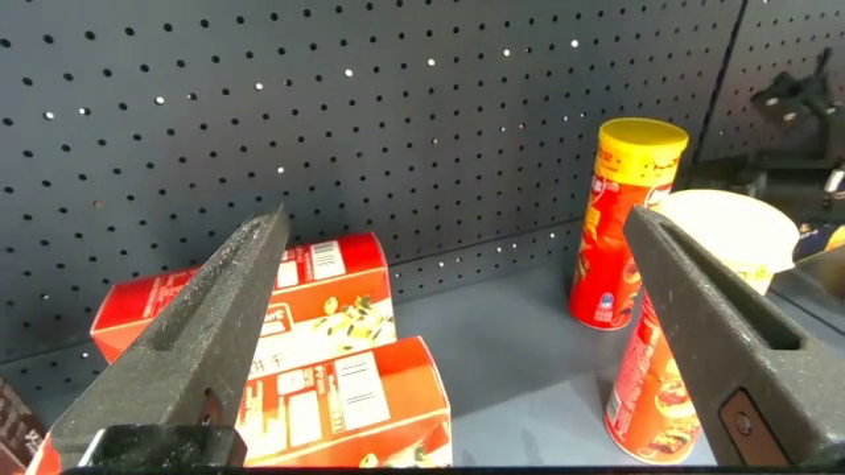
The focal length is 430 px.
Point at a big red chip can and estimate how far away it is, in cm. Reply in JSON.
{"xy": [641, 143], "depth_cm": 36.1}
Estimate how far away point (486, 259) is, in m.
0.526
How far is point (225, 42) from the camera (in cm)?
37.0
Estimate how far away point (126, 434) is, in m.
0.061
